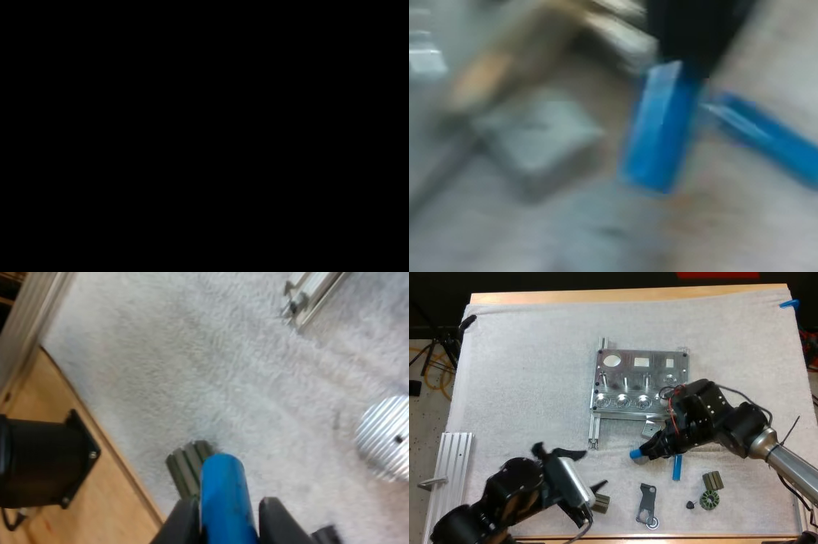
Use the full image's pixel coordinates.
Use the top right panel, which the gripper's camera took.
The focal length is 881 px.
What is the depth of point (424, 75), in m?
0.389
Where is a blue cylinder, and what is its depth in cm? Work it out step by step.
Position in the image: (660, 126)
Edge pixels: (635, 117), (689, 133)
Apparent span = √((689 − 635)² + (133 − 117)²) = 56 px
Real span ≈ 1.6 cm
Distance from the camera = focal length × real span / apparent span = 881 × 1.6 / 56 = 25.2 cm
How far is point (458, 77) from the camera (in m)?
0.392
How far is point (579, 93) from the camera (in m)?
0.446
